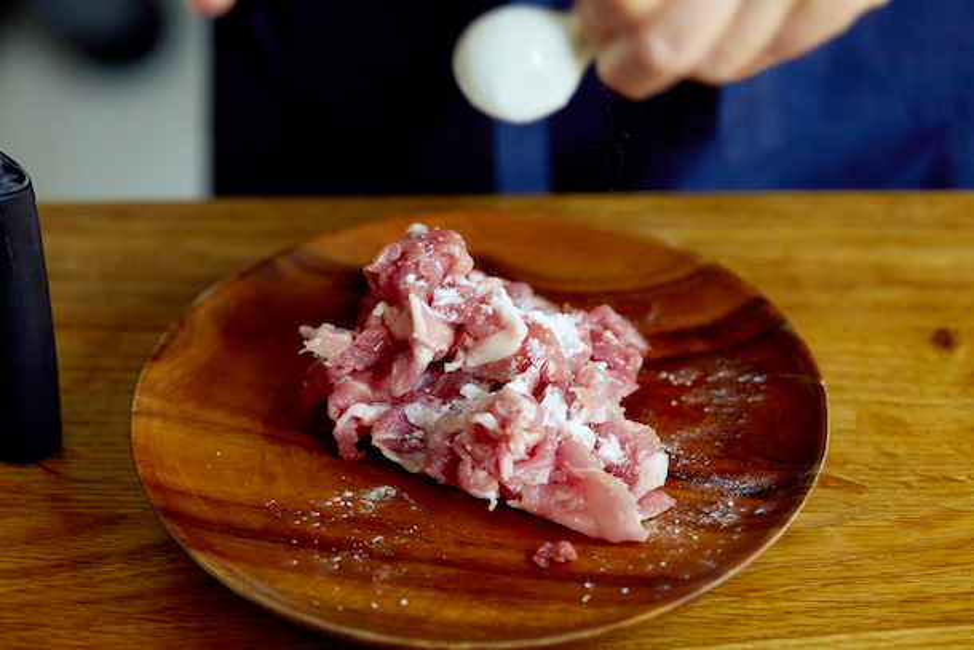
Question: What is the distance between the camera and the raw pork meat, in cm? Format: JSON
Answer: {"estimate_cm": 42.4}

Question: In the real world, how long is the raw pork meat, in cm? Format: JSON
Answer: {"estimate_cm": 13.0}

